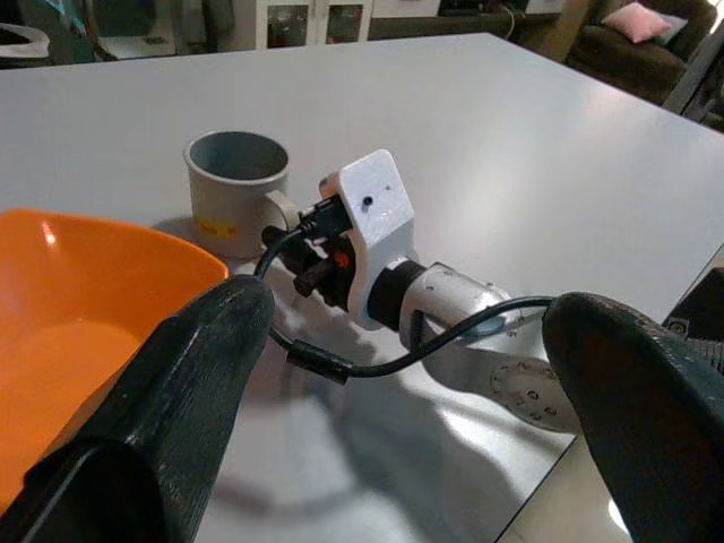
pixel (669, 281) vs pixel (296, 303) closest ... Pixel (296, 303)
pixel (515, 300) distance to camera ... 24 centimeters
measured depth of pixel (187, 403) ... 6 centimeters
